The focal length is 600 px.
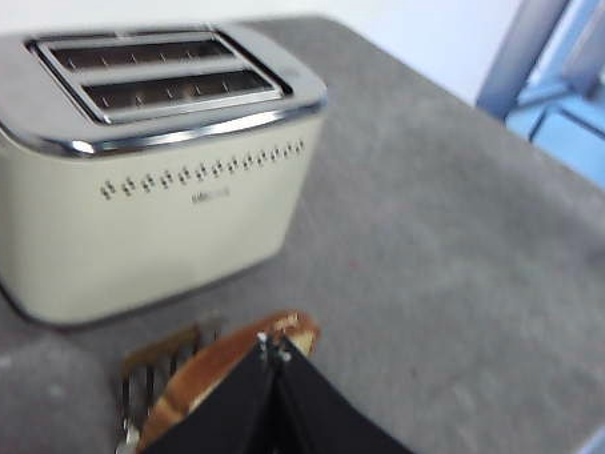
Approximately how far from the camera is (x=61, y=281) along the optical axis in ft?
1.341

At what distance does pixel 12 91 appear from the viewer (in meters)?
0.366

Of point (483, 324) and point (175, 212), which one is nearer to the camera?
point (175, 212)

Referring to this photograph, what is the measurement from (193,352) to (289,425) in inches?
15.07

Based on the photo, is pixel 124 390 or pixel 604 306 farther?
pixel 604 306

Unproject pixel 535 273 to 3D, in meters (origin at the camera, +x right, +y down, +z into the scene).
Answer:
(0.256, 0.052, 0.682)

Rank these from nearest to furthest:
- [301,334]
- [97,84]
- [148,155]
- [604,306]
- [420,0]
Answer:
[301,334]
[148,155]
[97,84]
[604,306]
[420,0]

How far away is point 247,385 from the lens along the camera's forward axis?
105 millimetres

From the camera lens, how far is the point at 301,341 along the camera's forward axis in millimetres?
336

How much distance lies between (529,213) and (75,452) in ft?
1.975

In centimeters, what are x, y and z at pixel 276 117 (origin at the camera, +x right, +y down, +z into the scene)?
(-1.9, -7.8, 43.2)

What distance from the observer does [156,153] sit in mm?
375

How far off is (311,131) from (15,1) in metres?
0.515

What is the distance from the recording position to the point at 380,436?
0.089m

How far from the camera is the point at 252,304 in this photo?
0.531m

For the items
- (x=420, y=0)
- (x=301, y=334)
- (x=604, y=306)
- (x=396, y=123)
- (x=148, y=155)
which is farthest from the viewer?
(x=420, y=0)

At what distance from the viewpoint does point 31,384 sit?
417 mm

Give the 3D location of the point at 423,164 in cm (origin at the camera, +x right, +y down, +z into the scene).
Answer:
(15.7, -8.2, 80.2)

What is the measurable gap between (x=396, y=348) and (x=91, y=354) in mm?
259

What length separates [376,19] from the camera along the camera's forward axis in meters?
1.224

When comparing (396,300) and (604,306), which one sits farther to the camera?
(604,306)

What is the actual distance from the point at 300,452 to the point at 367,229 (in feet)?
1.893

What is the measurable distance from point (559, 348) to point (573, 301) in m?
0.085
